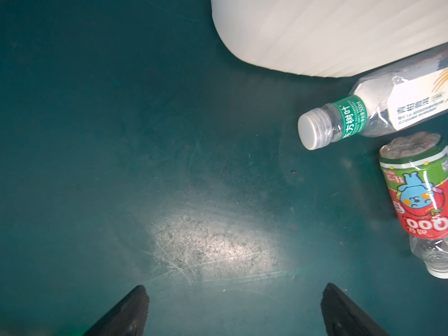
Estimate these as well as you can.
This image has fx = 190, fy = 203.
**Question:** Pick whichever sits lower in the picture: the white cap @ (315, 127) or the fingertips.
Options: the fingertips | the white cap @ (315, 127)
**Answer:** the fingertips

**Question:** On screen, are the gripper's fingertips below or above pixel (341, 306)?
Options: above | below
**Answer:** above

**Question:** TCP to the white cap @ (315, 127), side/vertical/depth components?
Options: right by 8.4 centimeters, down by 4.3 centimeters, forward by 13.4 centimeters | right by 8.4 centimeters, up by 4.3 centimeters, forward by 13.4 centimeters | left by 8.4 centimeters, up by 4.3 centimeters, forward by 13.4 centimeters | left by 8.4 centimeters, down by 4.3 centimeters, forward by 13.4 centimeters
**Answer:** right by 8.4 centimeters, up by 4.3 centimeters, forward by 13.4 centimeters

